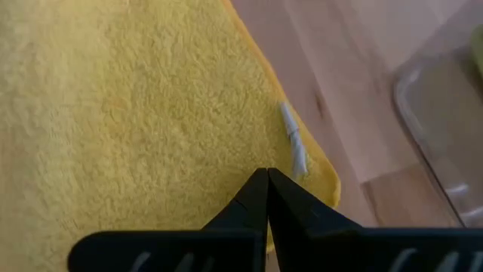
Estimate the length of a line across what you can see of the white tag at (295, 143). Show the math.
Actual size ≈ 3.4 cm
Endpoints: (288, 104), (301, 175)
Apparent size = √((301 - 288)² + (175 - 104)²) = 72 px
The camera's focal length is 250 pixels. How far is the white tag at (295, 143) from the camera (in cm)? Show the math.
Distance from the camera = focal length × actual size / apparent size = 250 × 3.4 / 72 = 11.8 cm
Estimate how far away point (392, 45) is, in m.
0.141
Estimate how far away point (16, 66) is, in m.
0.113
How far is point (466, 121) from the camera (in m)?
0.132
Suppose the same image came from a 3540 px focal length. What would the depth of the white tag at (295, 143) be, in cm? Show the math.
Distance from the camera = focal length × actual size / apparent size = 3540 × 3.4 / 72 = 167.2 cm
